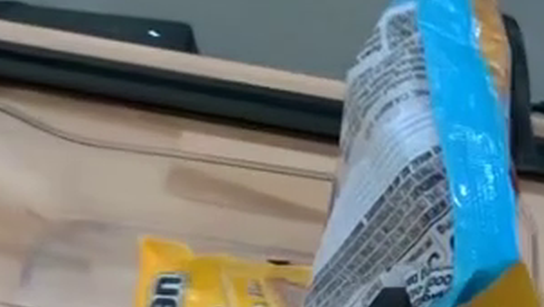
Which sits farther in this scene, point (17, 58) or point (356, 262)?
point (17, 58)

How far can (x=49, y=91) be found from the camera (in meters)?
0.381

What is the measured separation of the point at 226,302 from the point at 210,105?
0.138 m

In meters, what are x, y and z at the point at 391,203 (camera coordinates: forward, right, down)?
(0.111, 0.023, 0.010)

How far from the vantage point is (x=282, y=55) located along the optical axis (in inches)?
57.14

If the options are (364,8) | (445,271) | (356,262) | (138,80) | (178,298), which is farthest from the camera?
(364,8)

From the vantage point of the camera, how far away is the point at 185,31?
852 millimetres

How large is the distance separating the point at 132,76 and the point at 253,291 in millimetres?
166

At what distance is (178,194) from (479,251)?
26.7cm

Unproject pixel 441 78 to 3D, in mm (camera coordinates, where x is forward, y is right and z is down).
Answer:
(110, 32, -14)

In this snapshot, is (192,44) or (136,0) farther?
(136,0)

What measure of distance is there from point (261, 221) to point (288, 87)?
84mm

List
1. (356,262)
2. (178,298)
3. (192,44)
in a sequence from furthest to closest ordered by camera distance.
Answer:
(192,44), (178,298), (356,262)

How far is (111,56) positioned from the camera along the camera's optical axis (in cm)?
37.5

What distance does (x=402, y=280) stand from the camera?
10.3 centimetres

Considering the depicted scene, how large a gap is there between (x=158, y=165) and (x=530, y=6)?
4.558ft

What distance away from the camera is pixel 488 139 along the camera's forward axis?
10.3 cm

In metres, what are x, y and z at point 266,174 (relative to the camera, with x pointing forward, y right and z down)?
(0.346, -0.002, 0.013)

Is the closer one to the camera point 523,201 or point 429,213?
point 429,213

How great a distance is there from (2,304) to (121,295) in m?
0.061

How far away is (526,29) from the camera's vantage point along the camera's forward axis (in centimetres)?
144.0

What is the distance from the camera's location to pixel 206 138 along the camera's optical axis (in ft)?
1.180

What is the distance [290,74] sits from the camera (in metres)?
0.369
